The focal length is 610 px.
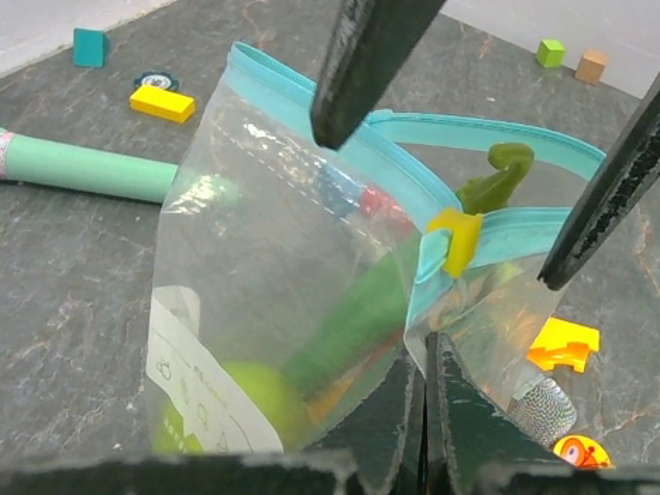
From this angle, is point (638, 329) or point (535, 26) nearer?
point (638, 329)

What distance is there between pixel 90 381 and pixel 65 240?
0.127m

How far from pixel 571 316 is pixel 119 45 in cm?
52.7

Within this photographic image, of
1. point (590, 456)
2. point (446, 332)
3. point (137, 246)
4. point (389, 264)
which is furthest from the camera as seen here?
point (137, 246)

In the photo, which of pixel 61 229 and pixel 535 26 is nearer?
pixel 61 229

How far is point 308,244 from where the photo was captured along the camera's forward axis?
0.184m

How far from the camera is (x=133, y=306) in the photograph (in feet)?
1.475

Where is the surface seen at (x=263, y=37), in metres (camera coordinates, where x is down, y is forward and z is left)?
(-0.236, 0.718, 0.072)

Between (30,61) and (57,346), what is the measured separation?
342 millimetres

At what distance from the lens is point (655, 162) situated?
0.092 m

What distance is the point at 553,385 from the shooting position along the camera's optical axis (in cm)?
37.0

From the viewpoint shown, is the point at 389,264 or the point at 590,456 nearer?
the point at 389,264

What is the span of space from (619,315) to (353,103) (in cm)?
44.0

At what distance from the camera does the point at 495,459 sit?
0.238ft

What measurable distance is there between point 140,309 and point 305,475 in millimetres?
435

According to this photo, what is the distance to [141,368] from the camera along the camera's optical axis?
1.365 ft

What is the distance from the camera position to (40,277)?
0.463 m

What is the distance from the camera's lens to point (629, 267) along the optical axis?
20.24 inches

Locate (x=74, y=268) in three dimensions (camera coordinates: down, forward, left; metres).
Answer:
(0.016, 0.470, 0.179)

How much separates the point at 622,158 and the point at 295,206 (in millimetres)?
109

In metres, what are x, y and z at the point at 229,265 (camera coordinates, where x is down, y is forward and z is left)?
(0.006, 0.208, 0.032)

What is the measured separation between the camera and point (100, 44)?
642mm

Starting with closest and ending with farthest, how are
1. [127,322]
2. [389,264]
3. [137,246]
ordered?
[389,264] → [127,322] → [137,246]
